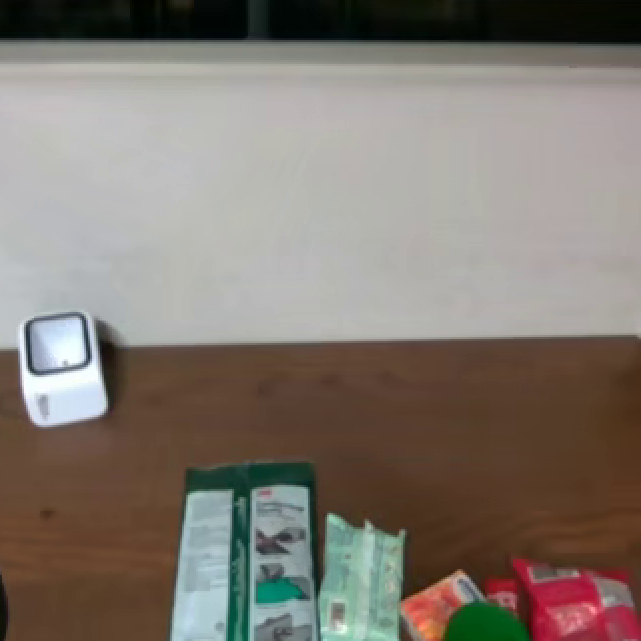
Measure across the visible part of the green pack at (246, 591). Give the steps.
Actual span ~ 13.1 cm
Opposite edges: (174, 591), (314, 591)
Span in the image = 314 - 174 = 140 px
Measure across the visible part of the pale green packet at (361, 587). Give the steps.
Actual span ~ 7.6 cm
Opposite edges: (322, 587), (402, 587)
Span in the image = 402 - 322 = 80 px
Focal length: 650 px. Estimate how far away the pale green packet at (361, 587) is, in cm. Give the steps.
Distance from the camera = focal length * actual span / span in the image = 650 * 7.6 / 80 = 61.8 cm
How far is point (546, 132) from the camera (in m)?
0.73
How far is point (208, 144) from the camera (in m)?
0.72
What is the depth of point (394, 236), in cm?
80.6
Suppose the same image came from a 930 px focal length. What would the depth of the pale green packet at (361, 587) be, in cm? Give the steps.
Distance from the camera = focal length * actual span / span in the image = 930 * 7.6 / 80 = 88.3 cm
